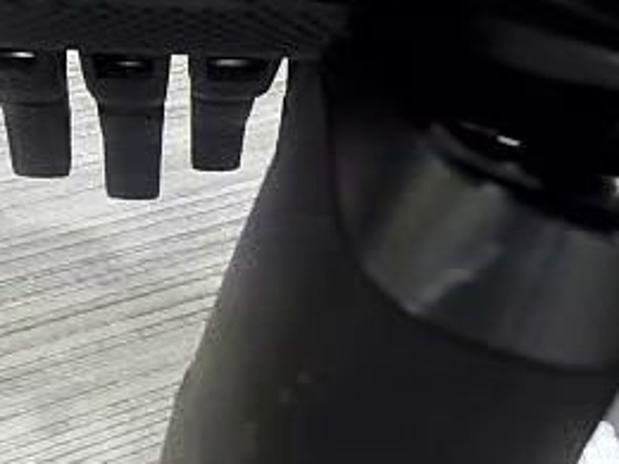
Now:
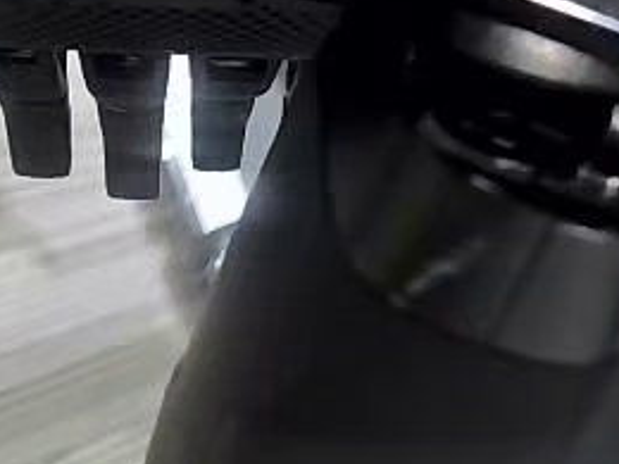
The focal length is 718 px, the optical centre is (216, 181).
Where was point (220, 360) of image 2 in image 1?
on the gripper
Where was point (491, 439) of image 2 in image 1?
on the gripper
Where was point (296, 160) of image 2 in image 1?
on the gripper
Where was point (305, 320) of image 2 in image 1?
on the gripper
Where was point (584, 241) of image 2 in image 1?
on the gripper
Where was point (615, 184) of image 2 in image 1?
on the gripper
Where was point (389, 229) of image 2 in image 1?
on the gripper
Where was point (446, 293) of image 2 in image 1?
on the gripper
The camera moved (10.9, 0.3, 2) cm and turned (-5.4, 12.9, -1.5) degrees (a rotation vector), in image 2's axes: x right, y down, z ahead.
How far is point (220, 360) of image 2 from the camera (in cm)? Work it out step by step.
Match in image 1: it moves with the camera, so can't triangulate
Estimated depth ~ 8.2 cm
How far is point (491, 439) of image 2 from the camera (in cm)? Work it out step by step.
Match in image 1: it moves with the camera, so can't triangulate
Estimated depth ~ 6.9 cm
